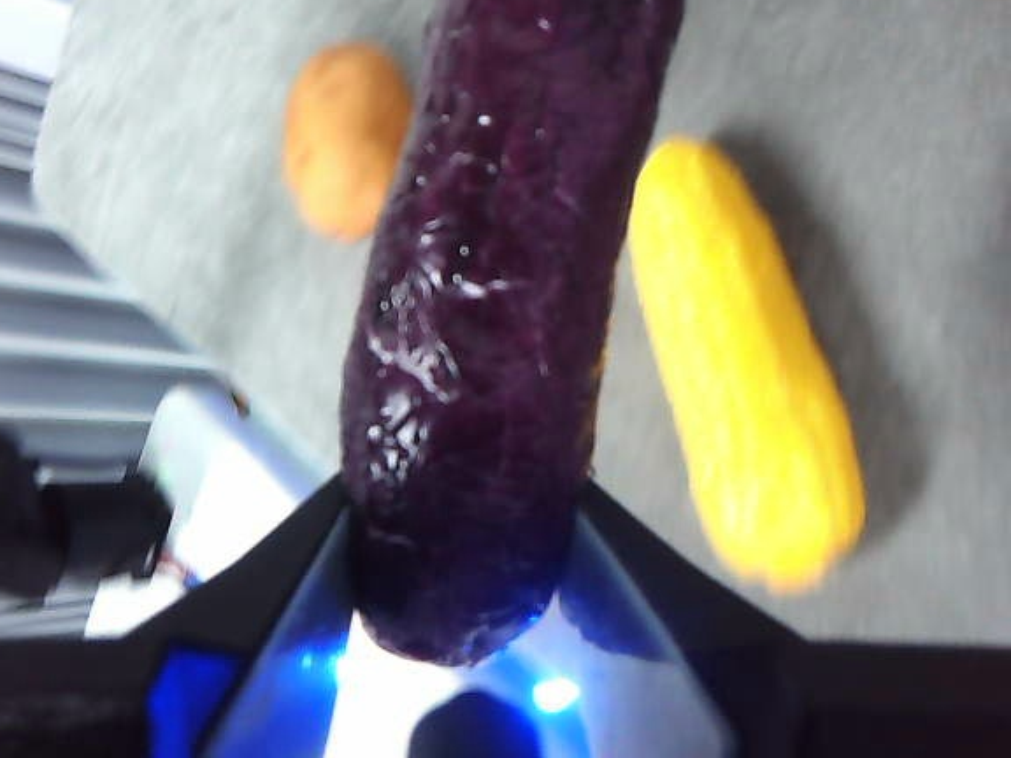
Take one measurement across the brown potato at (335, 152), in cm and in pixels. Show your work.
Real size ≈ 8.6 cm
Endpoints: (314, 227), (368, 43)
Apparent size = √((368 - 314)² + (227 - 43)²) = 192 px
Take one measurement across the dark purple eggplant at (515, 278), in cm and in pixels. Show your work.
Real size ≈ 3.2 cm
Endpoints: (372, 250), (611, 298)
Apparent size = √((611 - 372)² + (298 - 250)²) = 244 px
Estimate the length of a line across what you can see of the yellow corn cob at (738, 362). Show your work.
Real size ≈ 4.3 cm
Endpoints: (664, 383), (814, 342)
Apparent size = √((814 - 664)² + (383 - 342)²) = 156 px
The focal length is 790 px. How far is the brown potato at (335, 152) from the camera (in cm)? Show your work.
Depth = focal length × real size / apparent size = 790 × 8.6 / 192 = 35.4 cm
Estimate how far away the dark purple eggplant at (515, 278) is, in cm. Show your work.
Depth = focal length × real size / apparent size = 790 × 3.2 / 244 = 10.4 cm
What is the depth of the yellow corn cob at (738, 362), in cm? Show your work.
Depth = focal length × real size / apparent size = 790 × 4.3 / 156 = 21.8 cm
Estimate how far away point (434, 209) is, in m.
0.097
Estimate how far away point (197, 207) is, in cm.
51.8
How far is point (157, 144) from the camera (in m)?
0.566
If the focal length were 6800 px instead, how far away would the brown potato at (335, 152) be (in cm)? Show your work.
Depth = focal length × real size / apparent size = 6800 × 8.6 / 192 = 304.6 cm
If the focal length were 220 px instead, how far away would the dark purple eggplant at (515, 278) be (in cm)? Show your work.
Depth = focal length × real size / apparent size = 220 × 3.2 / 244 = 2.9 cm
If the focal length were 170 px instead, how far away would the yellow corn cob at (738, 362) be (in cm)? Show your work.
Depth = focal length × real size / apparent size = 170 × 4.3 / 156 = 4.7 cm
